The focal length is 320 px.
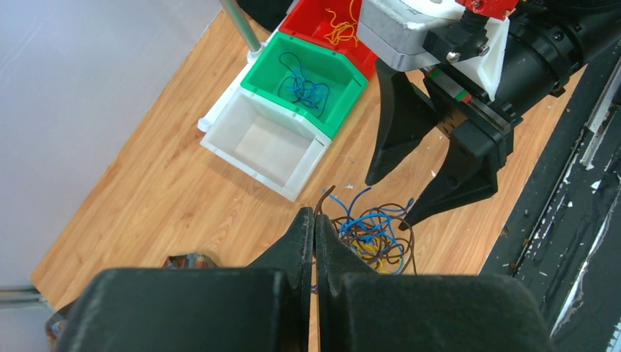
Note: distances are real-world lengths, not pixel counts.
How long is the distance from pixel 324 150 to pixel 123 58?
1.403ft

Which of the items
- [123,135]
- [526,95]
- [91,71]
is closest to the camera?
[526,95]

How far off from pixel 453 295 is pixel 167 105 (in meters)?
0.746

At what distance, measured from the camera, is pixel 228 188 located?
1.901 ft

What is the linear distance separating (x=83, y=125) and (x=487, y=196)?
67.7 centimetres

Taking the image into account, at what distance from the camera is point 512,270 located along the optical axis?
1.420ft

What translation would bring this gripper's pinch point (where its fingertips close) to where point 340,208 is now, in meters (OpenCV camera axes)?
(0.040, 0.029, 0.366)

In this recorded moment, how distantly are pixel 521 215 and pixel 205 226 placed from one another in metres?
0.509

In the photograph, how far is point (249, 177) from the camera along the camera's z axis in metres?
0.575

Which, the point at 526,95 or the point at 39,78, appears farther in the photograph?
the point at 39,78

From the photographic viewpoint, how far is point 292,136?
574mm

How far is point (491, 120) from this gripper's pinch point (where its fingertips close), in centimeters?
11.0

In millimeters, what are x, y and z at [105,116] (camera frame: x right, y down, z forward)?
(-415, -122, 615)

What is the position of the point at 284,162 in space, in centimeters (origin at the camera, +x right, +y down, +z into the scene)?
(-5.6, -3.0, 56.3)

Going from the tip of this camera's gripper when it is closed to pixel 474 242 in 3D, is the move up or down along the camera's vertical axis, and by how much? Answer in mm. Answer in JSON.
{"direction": "down", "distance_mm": 72}

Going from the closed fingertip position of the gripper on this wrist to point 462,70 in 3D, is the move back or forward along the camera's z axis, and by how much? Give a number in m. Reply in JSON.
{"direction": "forward", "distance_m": 0.023}

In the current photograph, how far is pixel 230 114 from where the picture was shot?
54.1cm

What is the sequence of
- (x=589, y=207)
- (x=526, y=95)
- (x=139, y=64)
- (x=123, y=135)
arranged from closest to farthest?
(x=526, y=95) → (x=589, y=207) → (x=139, y=64) → (x=123, y=135)

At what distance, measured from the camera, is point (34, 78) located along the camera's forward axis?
0.496 metres

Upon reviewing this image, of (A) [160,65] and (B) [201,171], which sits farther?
(A) [160,65]

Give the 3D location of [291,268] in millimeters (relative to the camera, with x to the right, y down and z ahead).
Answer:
(-6, 23, 81)

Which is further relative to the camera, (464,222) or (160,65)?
(160,65)

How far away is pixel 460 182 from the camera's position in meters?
0.197

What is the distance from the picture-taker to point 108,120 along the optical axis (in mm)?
625

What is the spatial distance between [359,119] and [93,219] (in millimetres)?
569

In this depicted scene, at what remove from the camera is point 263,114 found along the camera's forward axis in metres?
0.578

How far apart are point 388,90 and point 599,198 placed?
40.6cm
